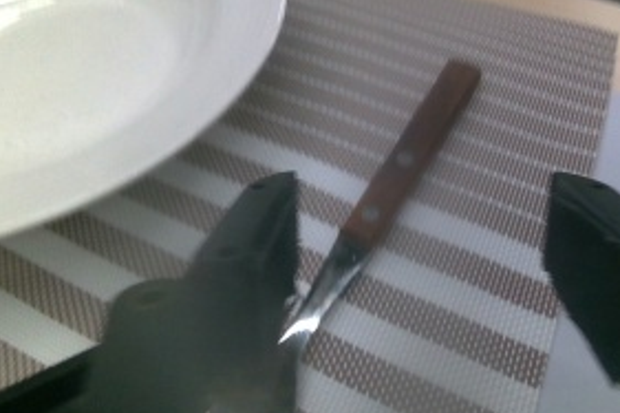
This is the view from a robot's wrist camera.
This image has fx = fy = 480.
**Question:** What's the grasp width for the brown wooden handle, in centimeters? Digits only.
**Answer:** 1.3

